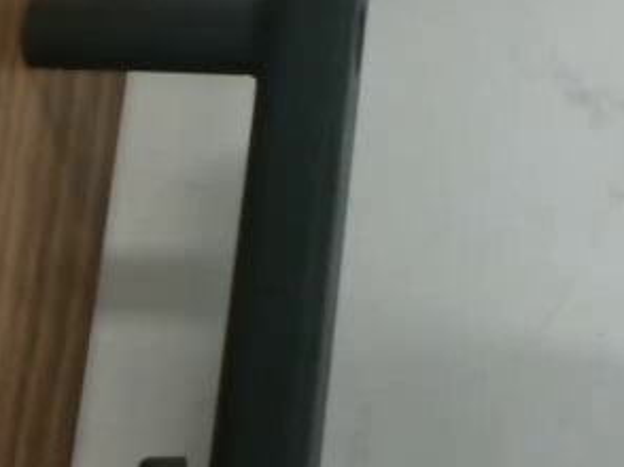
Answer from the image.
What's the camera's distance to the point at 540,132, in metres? Depth: 0.264 metres.
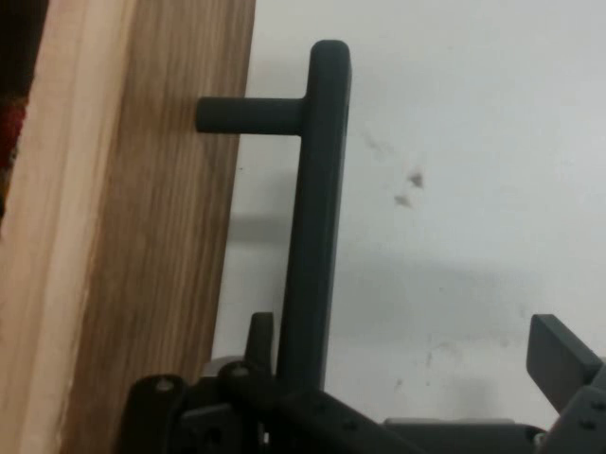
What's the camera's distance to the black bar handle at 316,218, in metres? Depth: 0.169 metres.
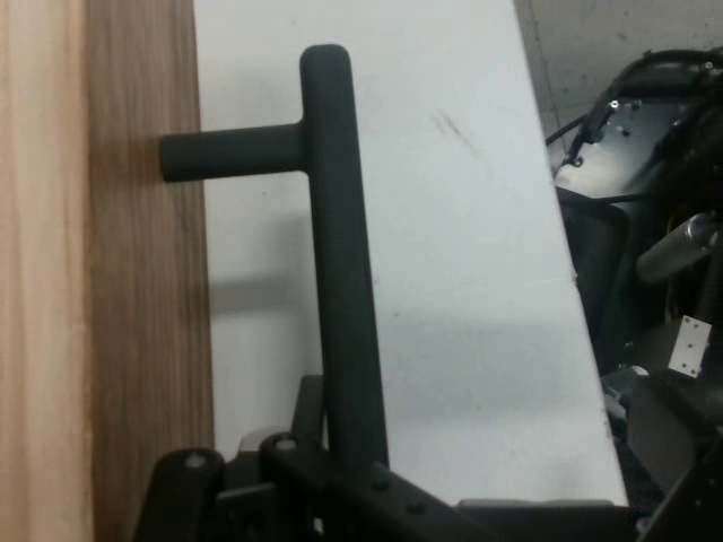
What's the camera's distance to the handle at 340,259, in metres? Depth: 0.164 metres.
